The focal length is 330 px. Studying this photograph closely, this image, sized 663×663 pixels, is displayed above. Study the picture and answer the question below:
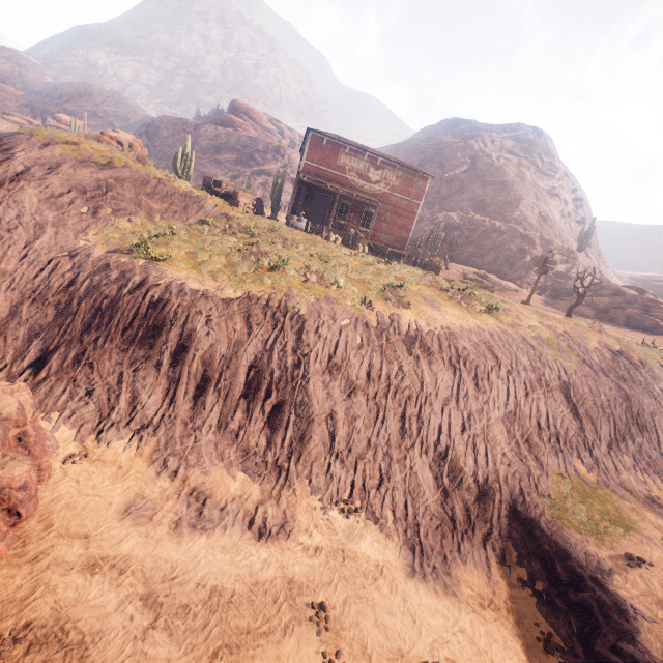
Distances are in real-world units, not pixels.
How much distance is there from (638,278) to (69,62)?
12806 centimetres

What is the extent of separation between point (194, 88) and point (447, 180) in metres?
67.0

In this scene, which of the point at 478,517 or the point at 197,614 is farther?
the point at 478,517

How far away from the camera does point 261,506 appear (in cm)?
909

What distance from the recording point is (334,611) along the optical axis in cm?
709

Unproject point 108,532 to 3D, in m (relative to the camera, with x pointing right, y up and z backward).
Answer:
(-4.89, -4.41, -7.26)

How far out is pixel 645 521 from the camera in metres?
10.2

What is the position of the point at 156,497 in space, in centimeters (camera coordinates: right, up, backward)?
(-446, -425, -847)

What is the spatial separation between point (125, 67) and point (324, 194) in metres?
88.8

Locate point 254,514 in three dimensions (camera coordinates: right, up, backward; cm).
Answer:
(-206, -487, -883)

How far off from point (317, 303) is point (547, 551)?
10.4 m

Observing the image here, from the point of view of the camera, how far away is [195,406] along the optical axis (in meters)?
10.5

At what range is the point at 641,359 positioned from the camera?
52.3 ft

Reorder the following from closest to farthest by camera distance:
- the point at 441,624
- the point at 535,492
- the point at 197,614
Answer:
the point at 197,614 → the point at 441,624 → the point at 535,492

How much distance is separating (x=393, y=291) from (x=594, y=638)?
11.5 m

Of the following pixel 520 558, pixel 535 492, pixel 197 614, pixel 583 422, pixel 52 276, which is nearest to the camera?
pixel 197 614

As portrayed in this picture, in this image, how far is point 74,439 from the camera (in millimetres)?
9195

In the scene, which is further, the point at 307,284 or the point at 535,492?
the point at 307,284

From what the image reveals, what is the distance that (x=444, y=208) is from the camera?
162ft

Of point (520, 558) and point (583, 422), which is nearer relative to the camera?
point (520, 558)

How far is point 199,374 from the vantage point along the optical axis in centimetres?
1070

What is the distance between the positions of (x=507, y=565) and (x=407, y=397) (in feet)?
17.5

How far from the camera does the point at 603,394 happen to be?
13609 mm
